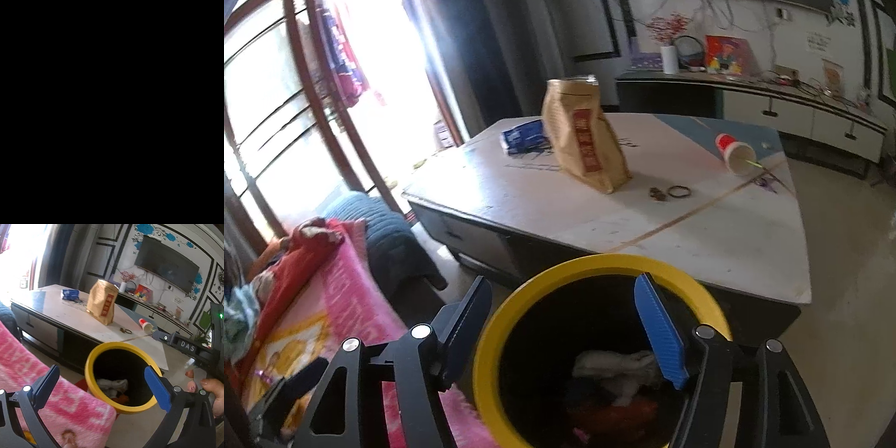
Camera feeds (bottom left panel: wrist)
Which one is deeper in the image, the brown paper bag seen at (103, 303) or the tipped red paper cup seen at (145, 326)?
the tipped red paper cup
The blue packet seen at (70, 293) is how far from the camera (mm)?
815 mm
What distance separates the blue packet seen at (70, 293) from the table seen at (72, 315) (mm)?
313 mm
Where along the depth axis is the table seen at (72, 315), counting from the camera (mm)?
633 mm
Estimate the camera's range to point (91, 265). Give it in mm.
1895 mm
Give the range difference of point (154, 261) relative to the yellow-rimmed black trash bin seen at (89, 367). Give it in mm.
1252 mm
Estimate depth: point (152, 329). Give it in mm.
886 mm
